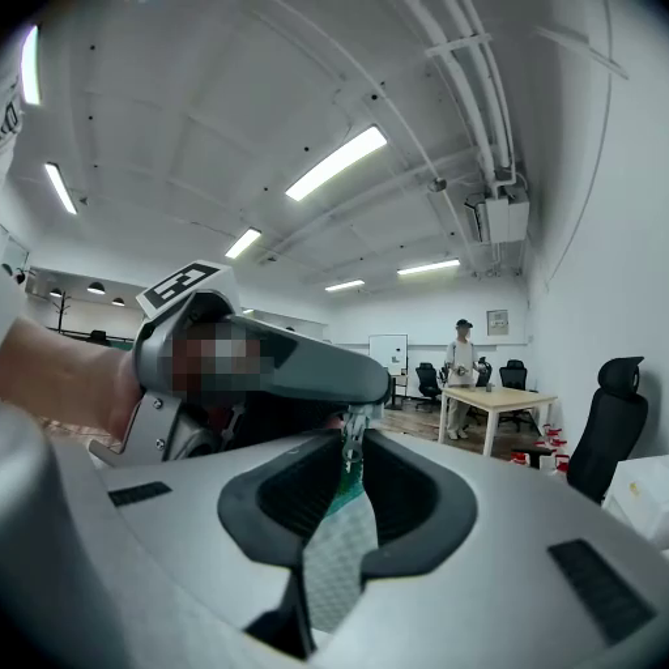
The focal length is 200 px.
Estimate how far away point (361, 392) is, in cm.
10.3
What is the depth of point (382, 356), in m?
5.506
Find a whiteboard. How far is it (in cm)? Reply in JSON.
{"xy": [387, 349], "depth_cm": 542.7}
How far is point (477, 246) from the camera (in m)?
3.242
